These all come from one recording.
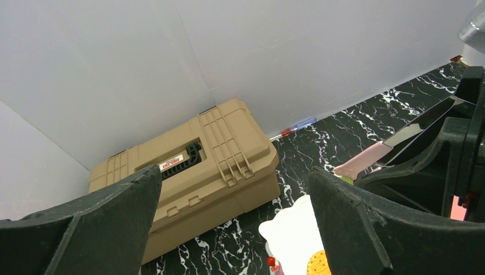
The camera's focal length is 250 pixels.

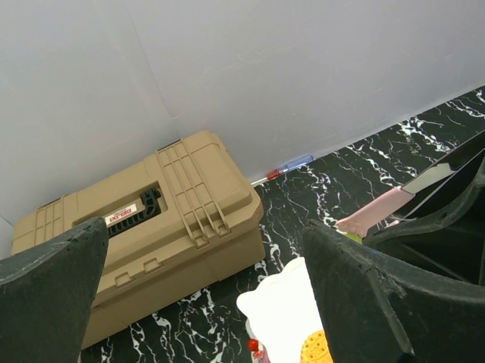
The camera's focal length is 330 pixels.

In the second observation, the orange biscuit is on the right.
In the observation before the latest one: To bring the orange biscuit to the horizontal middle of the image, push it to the left.
